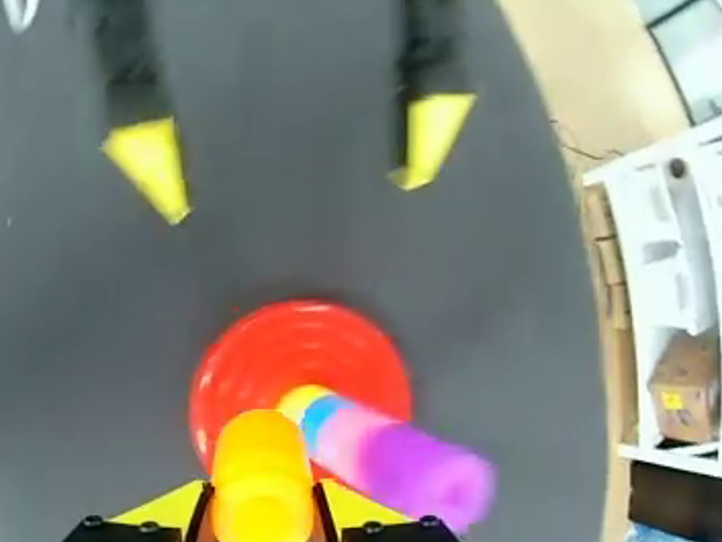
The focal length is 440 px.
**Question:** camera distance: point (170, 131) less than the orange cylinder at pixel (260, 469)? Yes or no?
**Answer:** No.

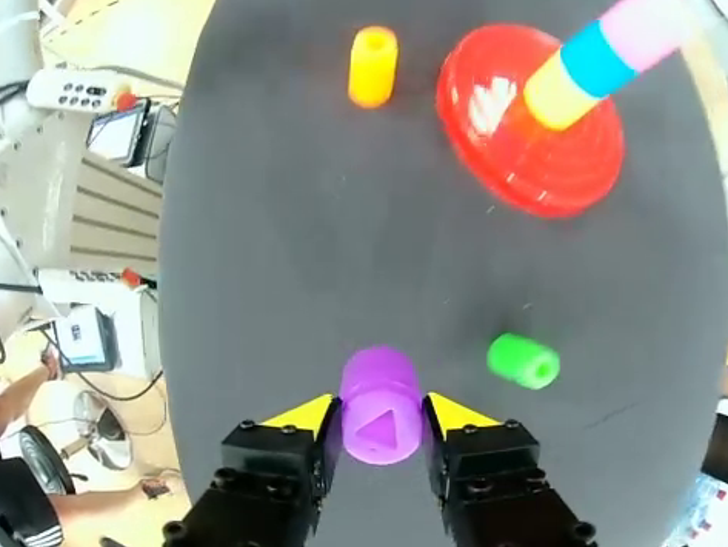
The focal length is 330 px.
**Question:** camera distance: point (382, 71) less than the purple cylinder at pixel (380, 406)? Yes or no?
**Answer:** No.

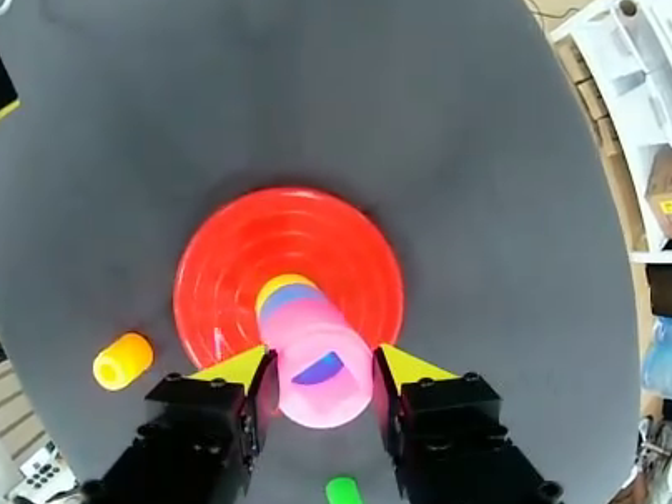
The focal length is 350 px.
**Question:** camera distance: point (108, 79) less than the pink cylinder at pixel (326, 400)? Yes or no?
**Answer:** No.

